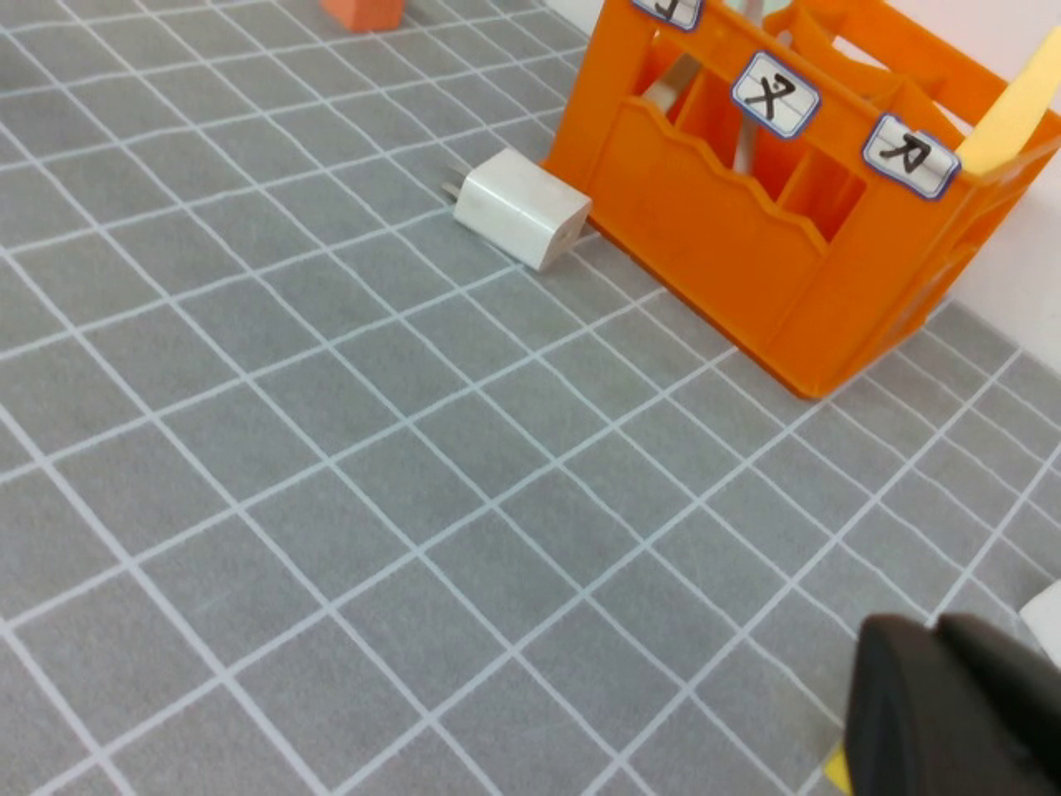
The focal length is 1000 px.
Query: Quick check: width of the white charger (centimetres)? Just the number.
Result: 4.3
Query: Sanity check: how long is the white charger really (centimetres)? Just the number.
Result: 6.2
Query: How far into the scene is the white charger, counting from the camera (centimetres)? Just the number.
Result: 47.3
